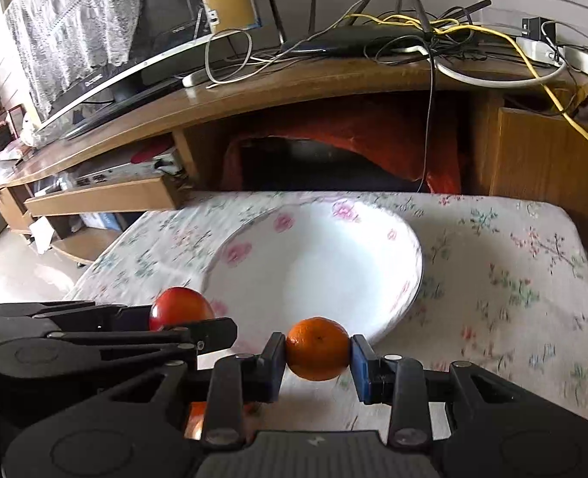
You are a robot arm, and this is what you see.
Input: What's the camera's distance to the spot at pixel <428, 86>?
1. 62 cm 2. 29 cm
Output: 2
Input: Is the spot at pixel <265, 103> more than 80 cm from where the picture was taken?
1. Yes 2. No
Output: 2
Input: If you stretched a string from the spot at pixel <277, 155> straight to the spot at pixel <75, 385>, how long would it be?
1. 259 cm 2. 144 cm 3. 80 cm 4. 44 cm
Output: 4
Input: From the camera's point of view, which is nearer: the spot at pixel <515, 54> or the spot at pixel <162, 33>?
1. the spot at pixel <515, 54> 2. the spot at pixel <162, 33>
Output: 1
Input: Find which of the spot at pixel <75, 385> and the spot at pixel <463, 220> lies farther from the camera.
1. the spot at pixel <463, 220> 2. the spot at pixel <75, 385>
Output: 1
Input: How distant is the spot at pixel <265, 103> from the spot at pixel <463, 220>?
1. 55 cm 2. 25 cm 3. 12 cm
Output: 2
